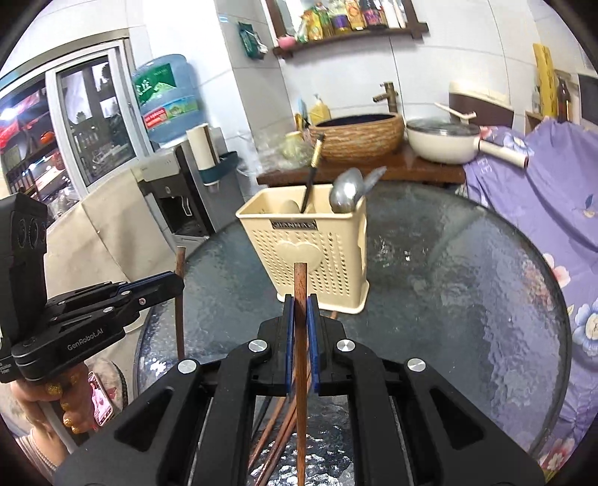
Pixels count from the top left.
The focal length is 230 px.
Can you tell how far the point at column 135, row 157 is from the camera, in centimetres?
Approx. 87.4 cm
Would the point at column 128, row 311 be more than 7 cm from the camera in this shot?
Yes
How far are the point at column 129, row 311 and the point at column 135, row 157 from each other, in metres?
Approx. 1.132 m
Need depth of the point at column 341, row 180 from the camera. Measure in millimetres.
Approx. 261 mm
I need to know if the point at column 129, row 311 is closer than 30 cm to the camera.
Yes
